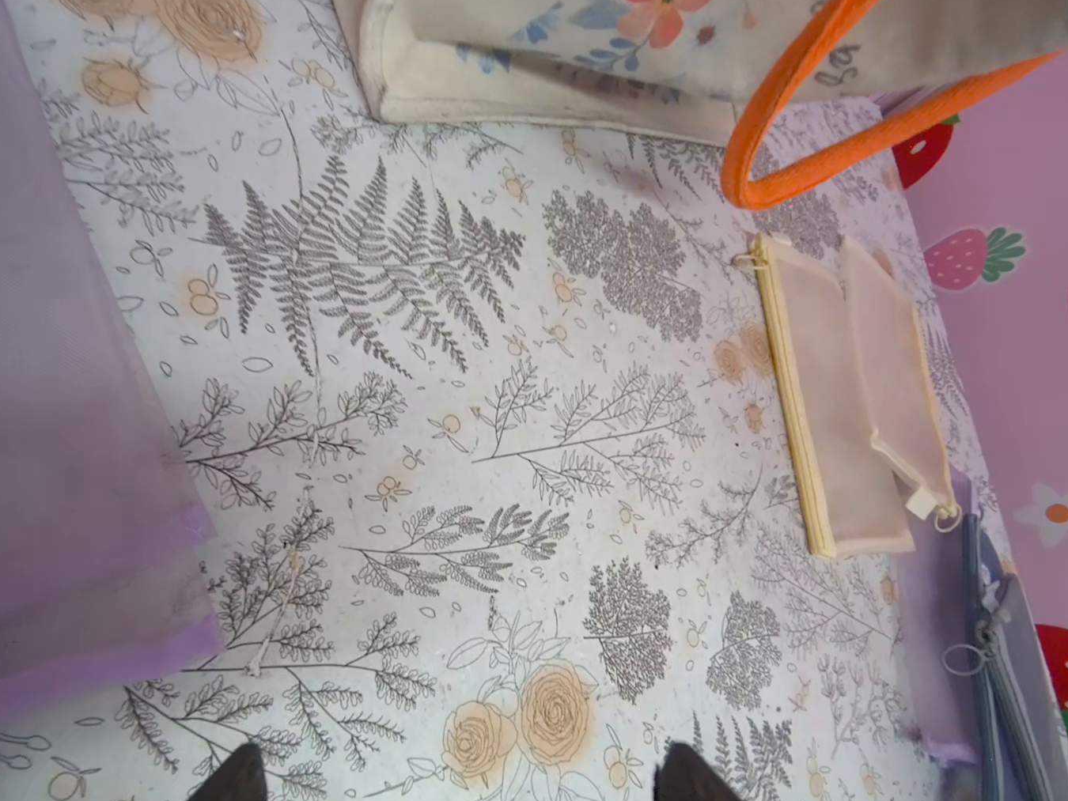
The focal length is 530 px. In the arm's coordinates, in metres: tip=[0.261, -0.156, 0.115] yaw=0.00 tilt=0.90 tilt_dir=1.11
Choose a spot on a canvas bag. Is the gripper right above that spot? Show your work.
Canvas bag: at (681, 54)
Spot straight below the gripper: (319, 705)
Offset right in the image ≈ 0.128 m
Offset up in the image ≈ 0.272 m
Image right, in the arm's axes = (cos(yaw), sin(yaw)) = (cos(0.00), sin(0.00)) = (1.000, 0.000)
Image up, in the arm's axes = (-sin(yaw), cos(yaw)) = (0.000, 1.000)
Move = offset right × image right + offset up × image up = 0.128 × (1.000, 0.000) + 0.272 × (0.000, 1.000) = (0.128, 0.272) m
Target = tip + move = (0.261, -0.156) + (0.128, 0.272) = (0.389, 0.116) m
Distance to move = √(0.128² + 0.272²) = 0.301 m
Lined up (within 0.02 m)? 0.301 ≥ 0.02, so no
